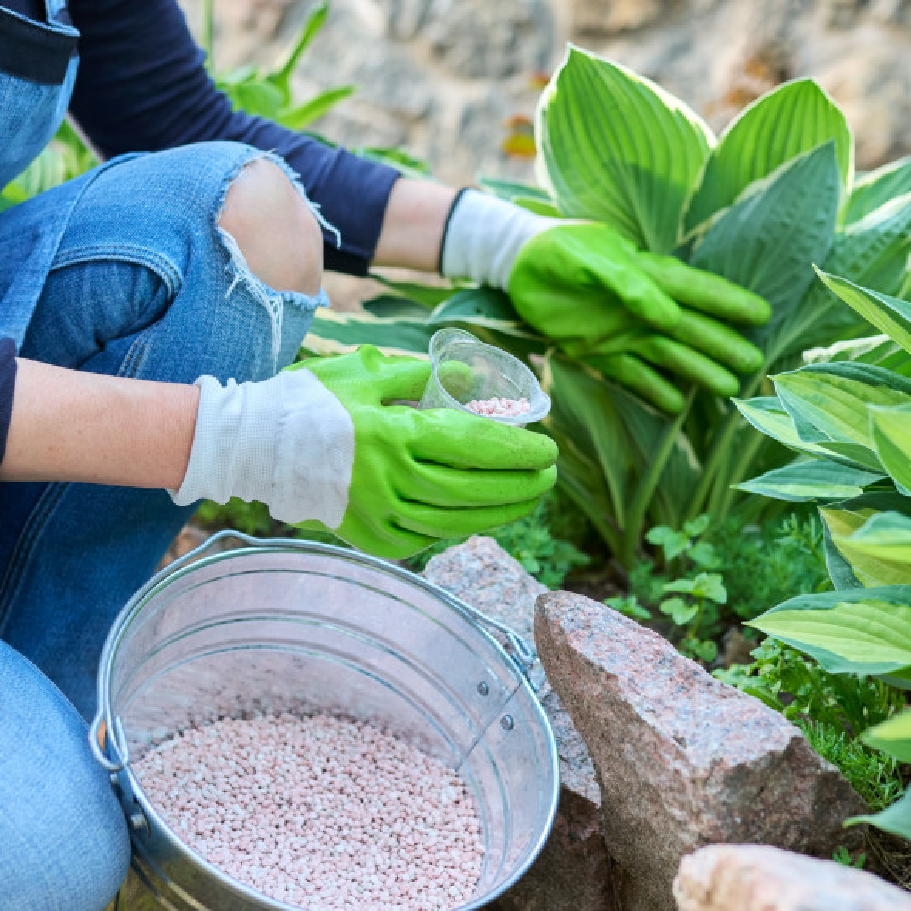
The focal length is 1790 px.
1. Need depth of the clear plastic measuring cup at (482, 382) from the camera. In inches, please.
Approximately 41 inches.
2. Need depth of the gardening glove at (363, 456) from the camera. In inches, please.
Approximately 38 inches.
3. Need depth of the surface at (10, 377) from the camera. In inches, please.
Approximately 35 inches.
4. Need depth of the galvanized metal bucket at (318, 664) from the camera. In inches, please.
Approximately 44 inches.
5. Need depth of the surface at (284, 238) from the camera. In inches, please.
Approximately 43 inches.
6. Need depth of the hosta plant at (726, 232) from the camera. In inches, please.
Approximately 49 inches.
